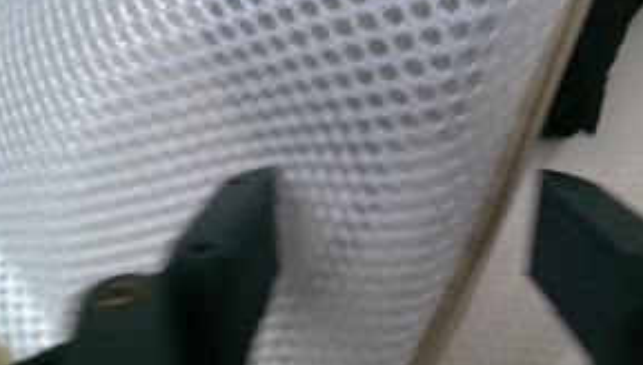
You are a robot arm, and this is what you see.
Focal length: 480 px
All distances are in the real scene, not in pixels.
Operator: What's the distance between point (78,179) and point (394,261)?
Robot: ~0.085 m
Operator: What's the distance between point (515,354) and point (194,308)?
Robot: ~0.104 m
Operator: What's the distance between point (628,130) and point (510,314)?
Robot: ~0.083 m
Operator: What depth would a depth sensor at the camera report for point (515,354)?
Robot: ~0.138 m
Operator: Please compare point (628,130) and point (194,308) and say which is nearer to the camera.
Robot: Point (194,308)
Operator: quick check: point (78,179) or point (394,261) closer to cam?
Robot: Point (394,261)
Operator: Is point (321,321) or point (510,314) the nearer one?
Robot: Point (321,321)
